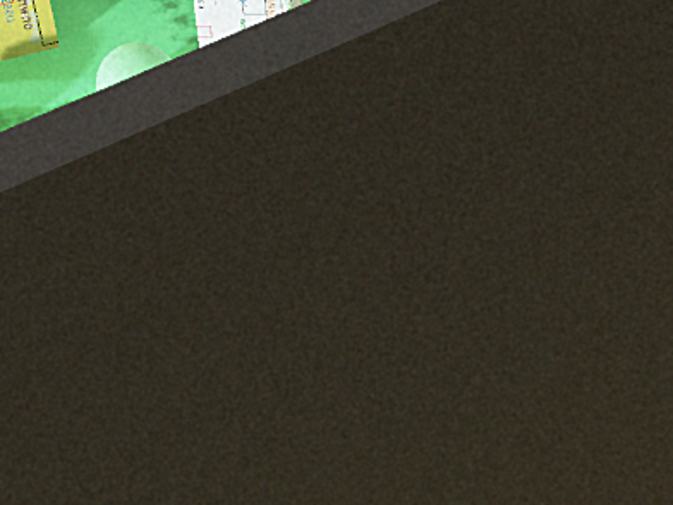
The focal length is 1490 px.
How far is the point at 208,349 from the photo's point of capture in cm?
48.3

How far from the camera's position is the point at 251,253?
459 mm

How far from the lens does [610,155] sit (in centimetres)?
53.3

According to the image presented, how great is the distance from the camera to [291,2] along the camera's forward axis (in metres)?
1.072

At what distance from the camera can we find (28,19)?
1.225 metres

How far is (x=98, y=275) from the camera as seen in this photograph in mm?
427

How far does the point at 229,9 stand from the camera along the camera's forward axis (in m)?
1.066

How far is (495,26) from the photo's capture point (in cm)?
44.6
